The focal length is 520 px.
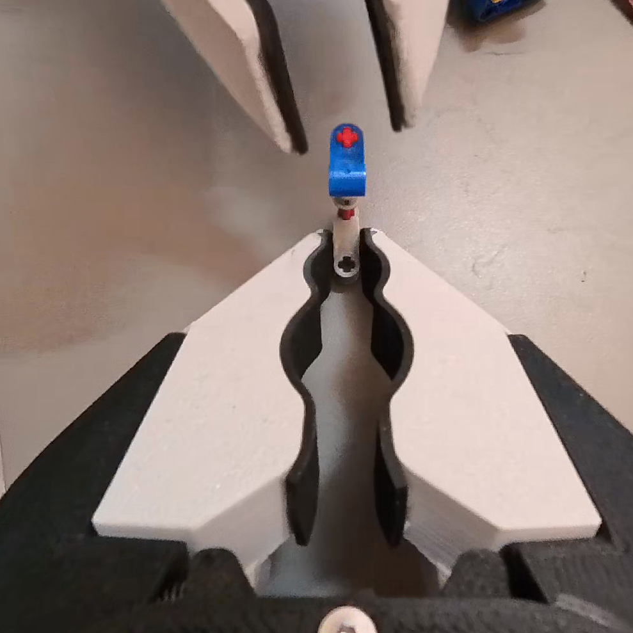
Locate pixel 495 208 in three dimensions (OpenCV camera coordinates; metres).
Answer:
(0.055, -0.034, 0.153)

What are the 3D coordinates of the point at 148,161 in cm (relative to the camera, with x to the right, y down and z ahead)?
(-5.4, -5.1, 16.7)

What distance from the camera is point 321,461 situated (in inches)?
5.63

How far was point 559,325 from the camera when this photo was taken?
144mm

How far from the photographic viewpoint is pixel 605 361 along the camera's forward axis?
141 mm

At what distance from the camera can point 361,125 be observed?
0.163 metres

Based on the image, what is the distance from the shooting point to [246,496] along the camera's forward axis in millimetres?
69

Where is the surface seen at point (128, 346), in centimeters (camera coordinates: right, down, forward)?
(-5.4, 0.8, 15.5)

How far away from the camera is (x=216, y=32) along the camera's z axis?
0.290ft

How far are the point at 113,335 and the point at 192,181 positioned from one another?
2.09 inches

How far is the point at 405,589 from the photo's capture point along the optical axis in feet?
0.442

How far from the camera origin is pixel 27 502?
0.231 feet

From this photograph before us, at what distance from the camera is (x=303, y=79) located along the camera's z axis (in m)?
0.168
